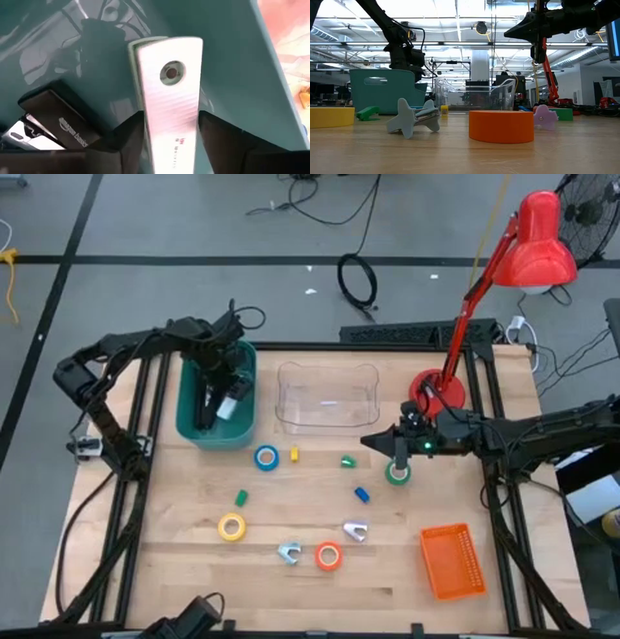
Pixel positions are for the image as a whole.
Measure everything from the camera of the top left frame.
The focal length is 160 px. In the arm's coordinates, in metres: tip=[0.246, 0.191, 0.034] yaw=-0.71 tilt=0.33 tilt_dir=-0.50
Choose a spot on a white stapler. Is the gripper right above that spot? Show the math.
White stapler: pixel (169, 92)
Going straight down, the gripper lands at: (170, 116)
Gap right in the picture ≈ -0.008 m
Gap up in the picture ≈ 0.023 m
Picture right, in the arm's axes = (cos(yaw), sin(yaw)) = (cos(-0.71), sin(-0.71)) = (0.758, -0.652)
Picture up, in the arm's axes = (-sin(yaw), cos(yaw)) = (0.652, 0.758)
Move = gap right * picture right + gap up * picture up = -0.008 * (0.758, -0.652) + 0.023 * (0.652, 0.758) = (0.009, 0.023) m
Target = tip + move = (0.246, 0.191) + (0.009, 0.023) = (0.255, 0.214) m
Length of the move = sqrt(0.009^2 + 0.023^2) = 0.025 m
Lined up (within 0.02 m)? 0.025 >= 0.02, so no
